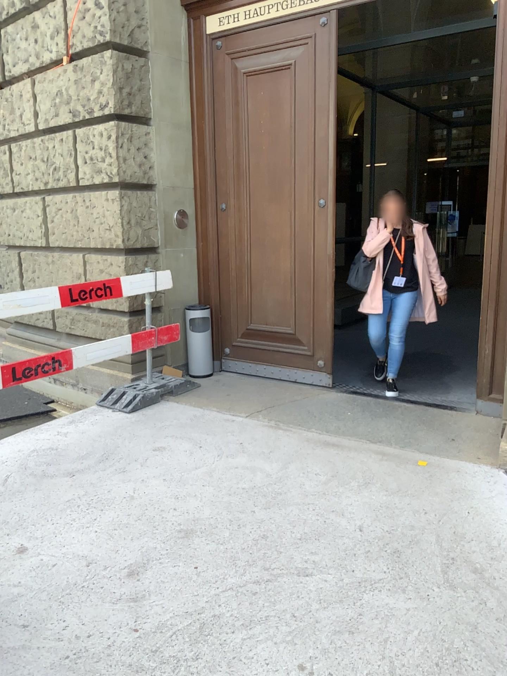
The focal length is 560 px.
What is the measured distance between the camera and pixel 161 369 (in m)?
4.83

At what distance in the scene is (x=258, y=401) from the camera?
4.29 meters

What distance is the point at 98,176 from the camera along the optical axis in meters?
4.53

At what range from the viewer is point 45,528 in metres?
2.69

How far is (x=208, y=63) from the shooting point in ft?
15.3

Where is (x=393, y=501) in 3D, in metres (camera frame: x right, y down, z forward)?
(0.69, 0.83, 2.81)

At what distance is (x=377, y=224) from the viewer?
14.4 ft

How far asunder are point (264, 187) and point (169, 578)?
3209mm

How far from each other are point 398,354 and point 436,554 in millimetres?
2424

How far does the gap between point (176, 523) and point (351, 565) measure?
0.85 m

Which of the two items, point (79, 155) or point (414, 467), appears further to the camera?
point (79, 155)

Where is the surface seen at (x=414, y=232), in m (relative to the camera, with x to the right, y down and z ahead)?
(1.24, -0.80, 4.35)

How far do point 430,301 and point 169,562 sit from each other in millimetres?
2967

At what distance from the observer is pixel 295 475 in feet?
10.2

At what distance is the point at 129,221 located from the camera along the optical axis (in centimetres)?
456

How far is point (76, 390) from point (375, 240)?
2654mm

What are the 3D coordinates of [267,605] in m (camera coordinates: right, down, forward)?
(0.05, 1.02, 2.14)

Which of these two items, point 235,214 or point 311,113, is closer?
point 311,113

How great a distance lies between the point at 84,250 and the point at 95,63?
146 cm

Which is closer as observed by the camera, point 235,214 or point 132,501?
point 132,501

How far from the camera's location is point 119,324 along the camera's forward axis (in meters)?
4.72

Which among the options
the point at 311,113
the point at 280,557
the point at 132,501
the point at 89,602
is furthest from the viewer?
the point at 311,113

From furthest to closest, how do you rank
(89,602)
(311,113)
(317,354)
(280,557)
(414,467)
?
(317,354), (311,113), (414,467), (280,557), (89,602)
